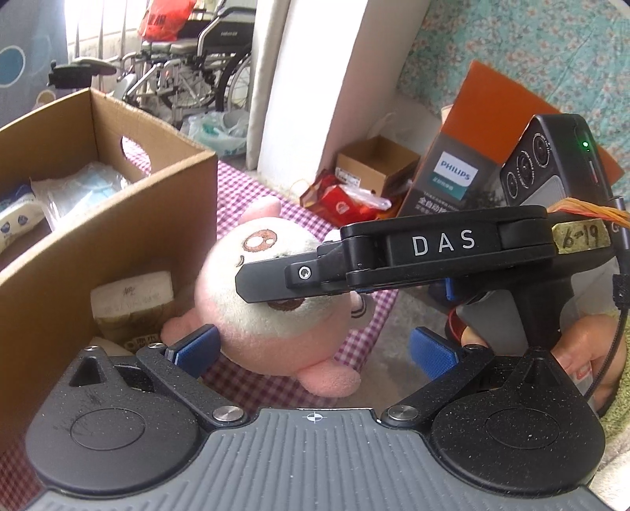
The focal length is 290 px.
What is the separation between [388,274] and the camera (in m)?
0.10

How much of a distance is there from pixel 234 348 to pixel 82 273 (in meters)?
0.10

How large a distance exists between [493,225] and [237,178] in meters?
0.34

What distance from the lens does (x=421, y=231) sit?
9.8 centimetres

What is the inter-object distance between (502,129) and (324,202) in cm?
61.8

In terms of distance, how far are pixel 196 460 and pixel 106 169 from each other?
375mm

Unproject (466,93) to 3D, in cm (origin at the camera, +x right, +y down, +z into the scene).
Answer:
(30.8, -33.7, 47.6)

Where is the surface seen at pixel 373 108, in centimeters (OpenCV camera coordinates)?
(23.7, -61.8, 108.7)

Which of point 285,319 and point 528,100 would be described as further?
point 528,100

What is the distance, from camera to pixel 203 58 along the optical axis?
2.954ft

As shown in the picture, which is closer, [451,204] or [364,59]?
[451,204]

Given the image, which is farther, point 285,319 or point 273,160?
point 273,160

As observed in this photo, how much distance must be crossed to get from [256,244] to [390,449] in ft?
0.42

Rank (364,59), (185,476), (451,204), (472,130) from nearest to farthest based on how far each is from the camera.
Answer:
(185,476), (472,130), (451,204), (364,59)

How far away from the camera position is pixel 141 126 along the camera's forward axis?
9.22 inches

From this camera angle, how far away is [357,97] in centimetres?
92.8

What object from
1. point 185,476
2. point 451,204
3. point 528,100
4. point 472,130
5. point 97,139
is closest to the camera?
point 185,476

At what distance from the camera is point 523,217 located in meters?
0.09

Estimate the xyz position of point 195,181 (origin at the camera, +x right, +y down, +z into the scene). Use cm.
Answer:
(-7.9, -5.2, 18.0)

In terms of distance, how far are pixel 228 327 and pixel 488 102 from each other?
2.025 feet

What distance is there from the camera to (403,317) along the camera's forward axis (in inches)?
34.27

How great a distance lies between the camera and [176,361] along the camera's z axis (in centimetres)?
9.2

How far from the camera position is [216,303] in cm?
14.4
